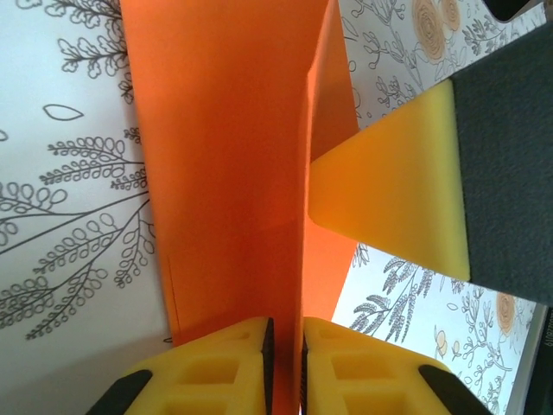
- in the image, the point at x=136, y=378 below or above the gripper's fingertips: below
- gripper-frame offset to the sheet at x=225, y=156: 2 cm to the left; 4 cm up; 2 cm forward
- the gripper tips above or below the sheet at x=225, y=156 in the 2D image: below
